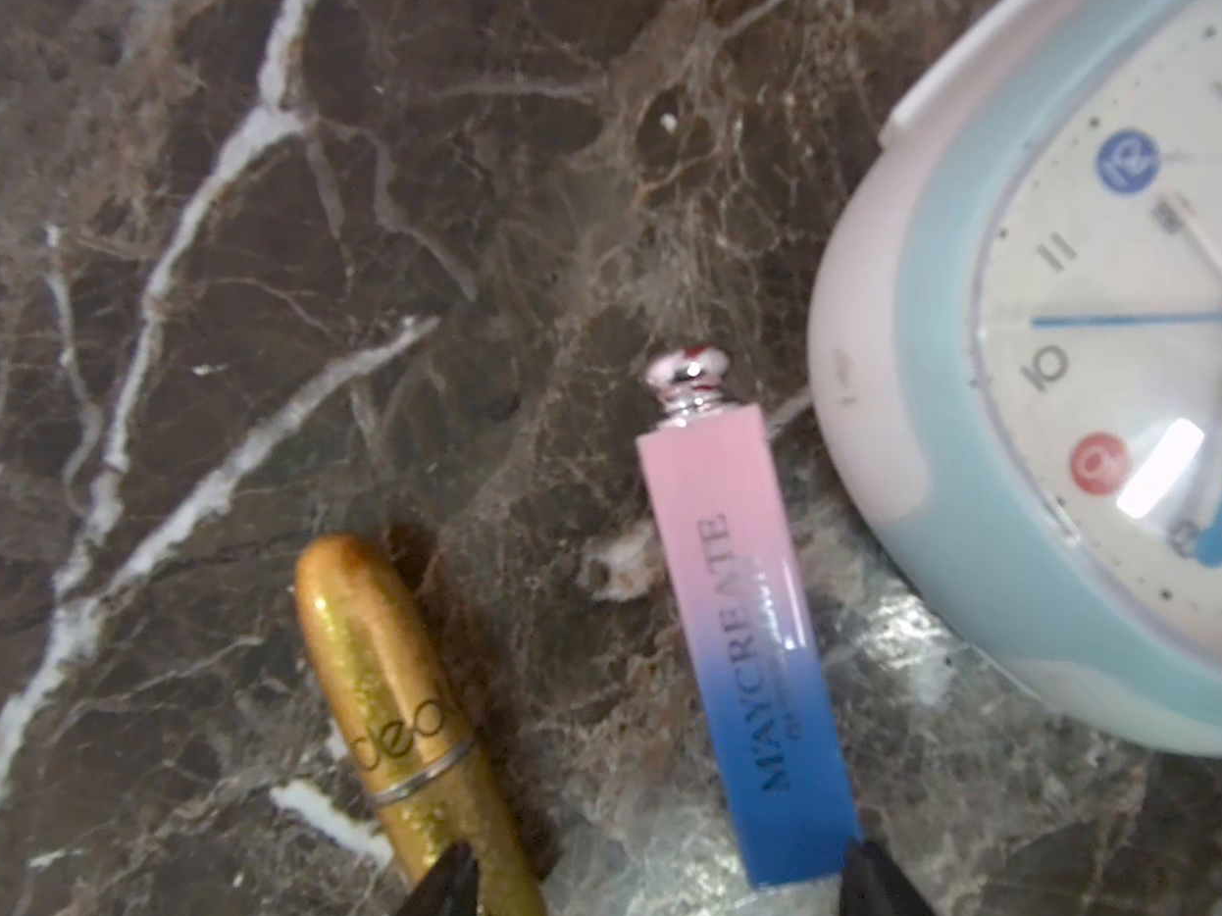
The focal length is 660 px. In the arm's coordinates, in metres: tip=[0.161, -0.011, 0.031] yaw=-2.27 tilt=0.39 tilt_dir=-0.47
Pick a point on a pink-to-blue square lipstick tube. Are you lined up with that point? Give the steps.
Pink-to-blue square lipstick tube: pixel (744, 659)
Spot straight below the gripper: (674, 734)
Offset right in the picture ≈ 0.012 m
Offset up in the picture ≈ 0.020 m
Picture right, in the arm's axes = (cos(yaw), sin(yaw)) = (cos(-2.27), sin(-2.27)) = (-0.644, -0.765)
Picture up, in the arm's axes = (-sin(yaw), cos(yaw)) = (0.765, -0.644)
Move = offset right × picture right + offset up × picture up = 0.012 × (-0.644, -0.765) + 0.020 × (0.765, -0.644) = (0.008, -0.022) m
New position = tip + move = (0.161, -0.011) + (0.008, -0.022) = (0.169, -0.033) m
Length of the move = √(0.008² + (-0.022)²) = 0.023 m
Lined up (within 0.02 m)? 0.023 ≥ 0.02, so no
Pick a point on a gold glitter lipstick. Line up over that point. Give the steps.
Gold glitter lipstick: pixel (406, 728)
Spot straight below the gripper: (674, 734)
Offset right in the picture ≈ -0.043 m
Offset up in the picture ≈ 0.007 m
Picture right, in the arm's axes = (cos(yaw), sin(yaw)) = (cos(-2.27), sin(-2.27)) = (-0.644, -0.765)
Picture up, in the arm's axes = (-sin(yaw), cos(yaw)) = (0.765, -0.644)
Move = offset right × picture right + offset up × picture up = -0.043 × (-0.644, -0.765) + 0.007 × (0.765, -0.644) = (0.033, 0.028) m
New position = tip + move = (0.161, -0.011) + (0.033, 0.028) = (0.194, 0.017) m
Length of the move = √(0.033² + 0.028²) = 0.043 m
Already lined up (within 0.02 m)? 0.043 ≥ 0.02, so no
